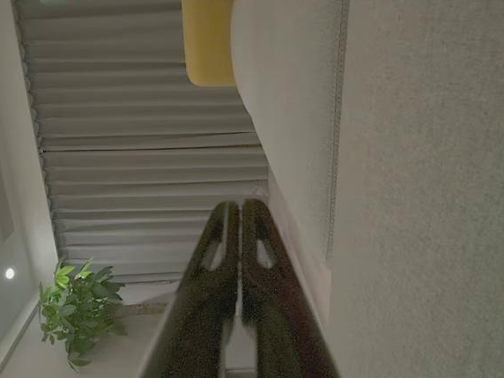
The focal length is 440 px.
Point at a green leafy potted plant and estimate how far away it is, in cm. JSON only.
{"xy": [80, 300], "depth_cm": 340.2}
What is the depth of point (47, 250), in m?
4.14
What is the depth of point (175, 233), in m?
4.19
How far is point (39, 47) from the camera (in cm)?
354.7
